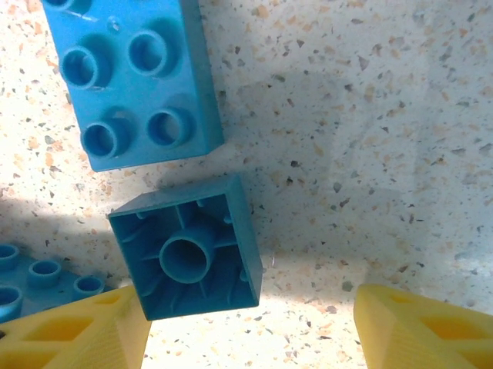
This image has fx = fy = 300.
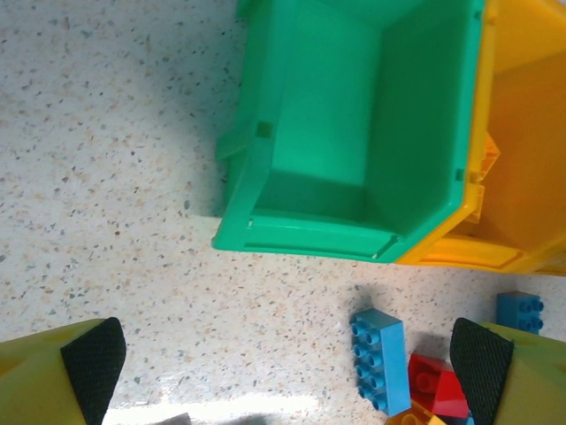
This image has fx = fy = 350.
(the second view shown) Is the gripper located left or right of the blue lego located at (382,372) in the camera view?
left
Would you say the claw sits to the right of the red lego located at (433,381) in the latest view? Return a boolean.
False
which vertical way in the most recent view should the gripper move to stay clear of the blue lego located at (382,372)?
up
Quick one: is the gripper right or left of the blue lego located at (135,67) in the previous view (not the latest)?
right
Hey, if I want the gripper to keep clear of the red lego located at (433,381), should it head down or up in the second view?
up
